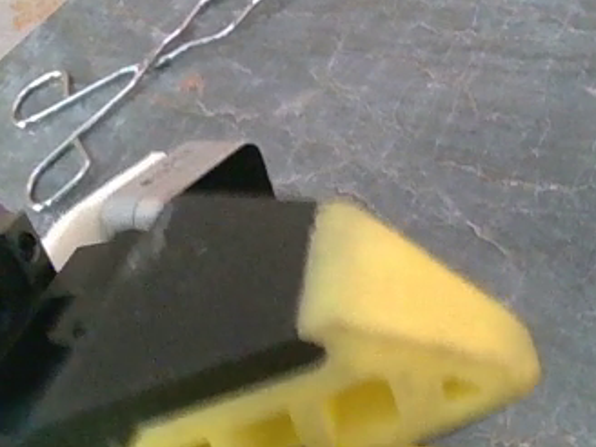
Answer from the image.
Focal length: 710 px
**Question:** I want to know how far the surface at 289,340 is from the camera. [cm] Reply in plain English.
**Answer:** The surface at 289,340 is at a depth of 8.6 cm.

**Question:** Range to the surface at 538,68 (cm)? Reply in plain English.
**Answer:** The distance from the camera to the surface at 538,68 is 31.4 cm.

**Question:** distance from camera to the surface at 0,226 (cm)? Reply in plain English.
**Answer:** Measured from the camera, the surface at 0,226 is 12.9 cm away.

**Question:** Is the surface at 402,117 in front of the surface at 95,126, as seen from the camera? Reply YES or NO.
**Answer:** YES

